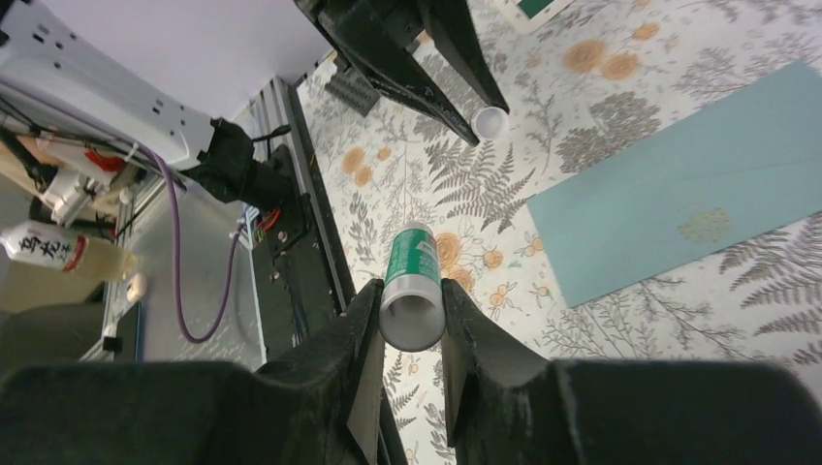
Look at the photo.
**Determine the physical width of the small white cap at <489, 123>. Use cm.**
Approximately 2.2 cm.

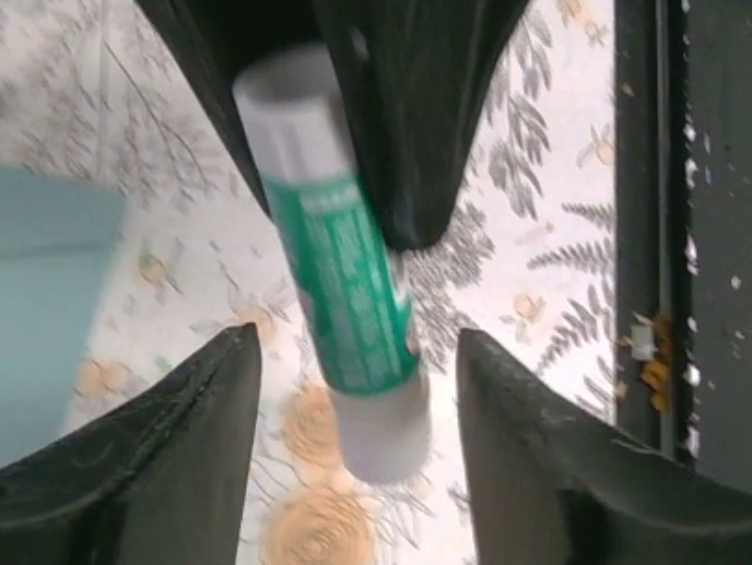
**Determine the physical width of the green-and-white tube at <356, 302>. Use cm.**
Approximately 1.6 cm.

